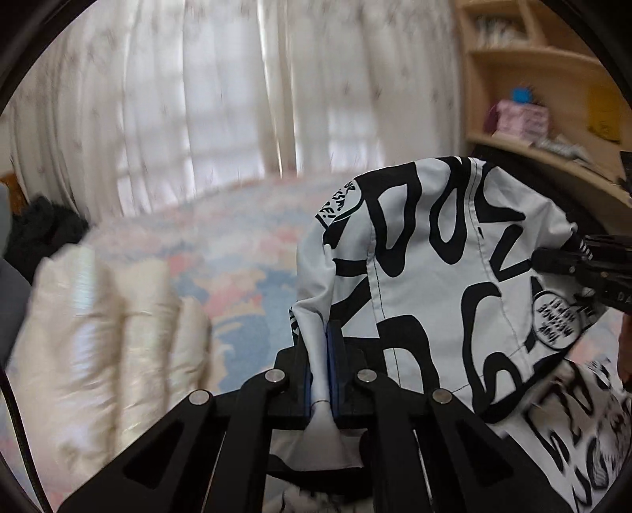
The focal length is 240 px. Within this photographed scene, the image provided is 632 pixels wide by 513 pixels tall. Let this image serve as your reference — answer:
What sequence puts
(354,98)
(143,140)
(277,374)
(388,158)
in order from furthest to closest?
1. (388,158)
2. (354,98)
3. (143,140)
4. (277,374)

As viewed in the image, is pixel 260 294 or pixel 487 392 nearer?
pixel 487 392

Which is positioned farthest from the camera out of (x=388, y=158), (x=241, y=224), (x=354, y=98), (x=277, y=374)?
(x=388, y=158)

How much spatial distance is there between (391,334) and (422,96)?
3.531 ft

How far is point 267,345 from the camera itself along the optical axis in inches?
11.30

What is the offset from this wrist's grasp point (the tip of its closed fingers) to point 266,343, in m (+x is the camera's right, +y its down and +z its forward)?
(-0.061, 0.059, 0.159)

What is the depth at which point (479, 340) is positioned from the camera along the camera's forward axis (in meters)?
0.114

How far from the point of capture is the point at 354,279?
14.3 cm

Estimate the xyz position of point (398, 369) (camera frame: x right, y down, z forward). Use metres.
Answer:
(0.042, 0.051, 0.111)

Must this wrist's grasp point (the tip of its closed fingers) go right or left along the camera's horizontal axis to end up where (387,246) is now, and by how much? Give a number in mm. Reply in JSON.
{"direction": "right", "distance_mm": 46}

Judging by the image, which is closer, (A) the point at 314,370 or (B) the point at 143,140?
(A) the point at 314,370

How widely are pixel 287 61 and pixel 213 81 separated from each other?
0.299 metres

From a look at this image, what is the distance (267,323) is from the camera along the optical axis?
0.318 meters

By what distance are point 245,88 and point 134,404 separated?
1.000 m

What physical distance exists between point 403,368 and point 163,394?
205mm

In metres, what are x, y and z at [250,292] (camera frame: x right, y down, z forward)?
(-0.101, 0.038, 0.371)

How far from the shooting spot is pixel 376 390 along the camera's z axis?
66 millimetres

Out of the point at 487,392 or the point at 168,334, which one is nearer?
the point at 487,392

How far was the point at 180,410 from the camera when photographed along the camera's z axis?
53 mm

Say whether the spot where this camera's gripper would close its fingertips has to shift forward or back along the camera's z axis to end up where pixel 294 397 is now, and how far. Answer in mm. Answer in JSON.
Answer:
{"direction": "back", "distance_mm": 62}

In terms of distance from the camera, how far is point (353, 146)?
1.009 m

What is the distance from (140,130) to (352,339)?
1.057 m

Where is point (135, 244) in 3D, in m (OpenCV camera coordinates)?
(-0.510, -0.067, 0.551)

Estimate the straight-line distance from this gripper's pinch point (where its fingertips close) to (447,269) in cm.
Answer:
9.2

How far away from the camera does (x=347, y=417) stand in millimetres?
60

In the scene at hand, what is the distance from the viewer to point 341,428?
62 millimetres
